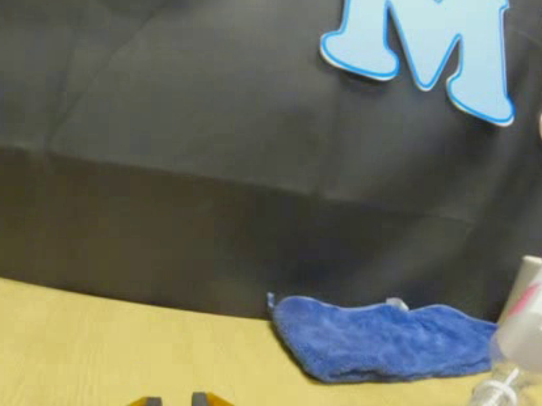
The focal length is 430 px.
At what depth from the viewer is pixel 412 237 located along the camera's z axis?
623 mm

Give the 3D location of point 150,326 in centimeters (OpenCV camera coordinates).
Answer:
(-13.5, 16.3, 44.9)

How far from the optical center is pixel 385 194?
591 millimetres

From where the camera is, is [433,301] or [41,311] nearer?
[41,311]

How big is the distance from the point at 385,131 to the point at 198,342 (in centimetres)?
40.2

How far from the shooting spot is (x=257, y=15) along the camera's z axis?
49.6 cm

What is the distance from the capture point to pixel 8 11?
0.376 m

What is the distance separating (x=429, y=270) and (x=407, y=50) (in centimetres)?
38.6

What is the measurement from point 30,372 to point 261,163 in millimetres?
373

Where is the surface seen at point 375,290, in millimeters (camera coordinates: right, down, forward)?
(166, 148, 622)

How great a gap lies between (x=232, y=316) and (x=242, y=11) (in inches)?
18.19

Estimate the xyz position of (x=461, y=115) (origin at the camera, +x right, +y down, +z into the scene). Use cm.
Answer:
(31.5, -15.8, 62.0)

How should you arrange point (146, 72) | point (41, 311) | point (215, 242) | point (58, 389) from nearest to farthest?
point (58, 389), point (41, 311), point (146, 72), point (215, 242)

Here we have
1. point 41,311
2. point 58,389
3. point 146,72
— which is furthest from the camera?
point 146,72

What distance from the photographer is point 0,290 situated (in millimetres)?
415

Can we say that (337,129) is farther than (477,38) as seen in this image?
No

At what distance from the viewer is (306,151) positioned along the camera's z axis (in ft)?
1.768

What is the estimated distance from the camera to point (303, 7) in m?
0.516

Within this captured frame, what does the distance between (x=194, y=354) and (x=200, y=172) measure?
0.786 feet

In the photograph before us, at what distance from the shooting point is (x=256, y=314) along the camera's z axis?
0.567m

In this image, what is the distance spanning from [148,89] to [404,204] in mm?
400

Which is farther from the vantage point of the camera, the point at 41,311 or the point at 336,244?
the point at 336,244

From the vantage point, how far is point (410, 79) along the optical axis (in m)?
0.580
